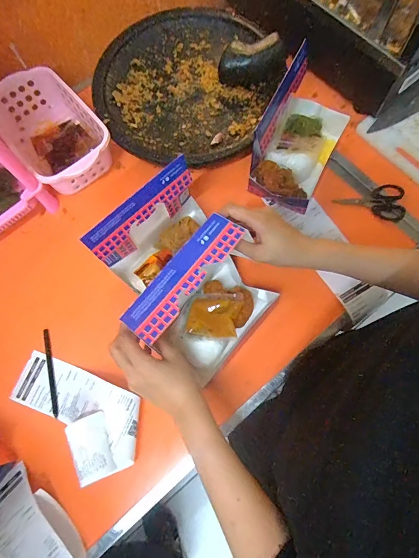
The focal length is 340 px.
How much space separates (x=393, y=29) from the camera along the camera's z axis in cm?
56.3

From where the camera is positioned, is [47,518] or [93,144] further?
[93,144]

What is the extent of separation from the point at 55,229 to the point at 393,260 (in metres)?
0.550

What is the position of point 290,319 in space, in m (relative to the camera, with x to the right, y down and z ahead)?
(0.132, 0.067, 0.554)

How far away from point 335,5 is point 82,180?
0.517 m

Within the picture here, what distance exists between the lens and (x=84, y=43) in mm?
758

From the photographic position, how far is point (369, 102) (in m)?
0.640

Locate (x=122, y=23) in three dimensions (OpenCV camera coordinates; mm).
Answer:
(-196, -572, 776)

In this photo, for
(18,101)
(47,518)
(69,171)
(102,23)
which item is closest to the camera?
(47,518)

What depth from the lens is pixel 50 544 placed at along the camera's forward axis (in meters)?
0.451

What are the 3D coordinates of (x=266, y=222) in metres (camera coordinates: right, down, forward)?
(0.072, -0.071, 0.432)

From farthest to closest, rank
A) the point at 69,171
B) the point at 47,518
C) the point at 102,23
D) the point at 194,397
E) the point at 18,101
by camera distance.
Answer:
1. the point at 102,23
2. the point at 18,101
3. the point at 69,171
4. the point at 47,518
5. the point at 194,397

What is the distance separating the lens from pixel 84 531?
1.549 ft

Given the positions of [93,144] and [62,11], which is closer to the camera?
[93,144]

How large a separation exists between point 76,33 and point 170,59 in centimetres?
22.9

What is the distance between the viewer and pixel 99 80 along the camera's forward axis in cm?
64.2

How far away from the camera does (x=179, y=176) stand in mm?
470

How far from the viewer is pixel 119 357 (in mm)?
406

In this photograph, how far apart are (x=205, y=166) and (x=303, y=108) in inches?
8.09

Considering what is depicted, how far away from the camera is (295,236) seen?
43.3 cm

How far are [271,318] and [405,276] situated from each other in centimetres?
21.4

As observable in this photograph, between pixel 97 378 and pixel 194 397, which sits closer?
pixel 194 397

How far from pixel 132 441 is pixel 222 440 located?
0.161 meters
